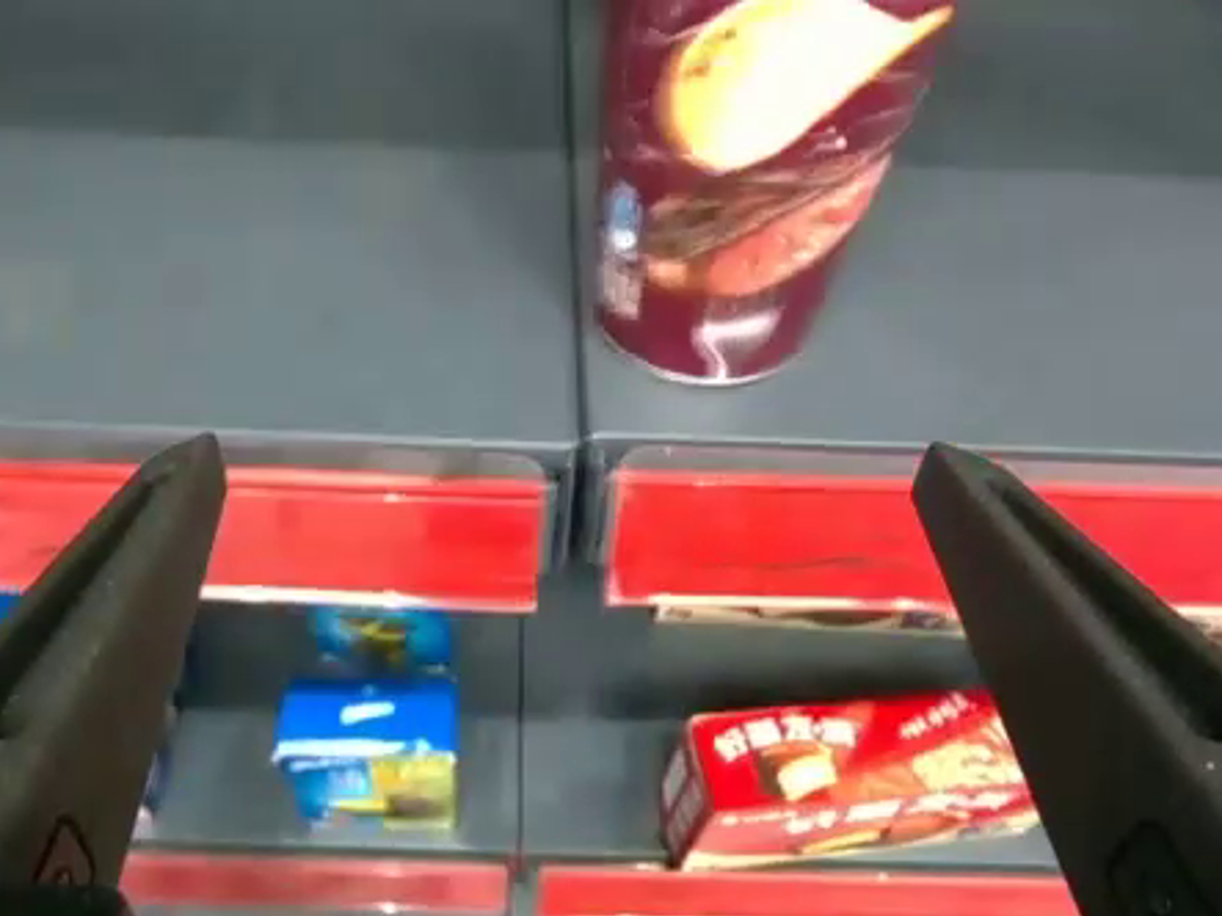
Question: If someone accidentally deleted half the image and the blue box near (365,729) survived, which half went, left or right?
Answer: Right.

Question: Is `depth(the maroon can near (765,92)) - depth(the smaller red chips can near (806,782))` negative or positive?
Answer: Negative.

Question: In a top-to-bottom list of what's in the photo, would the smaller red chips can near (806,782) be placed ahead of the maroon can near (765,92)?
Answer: No.

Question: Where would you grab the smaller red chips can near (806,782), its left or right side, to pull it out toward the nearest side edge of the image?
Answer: Right.

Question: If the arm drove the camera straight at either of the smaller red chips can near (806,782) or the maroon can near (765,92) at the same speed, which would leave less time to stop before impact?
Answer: The maroon can.

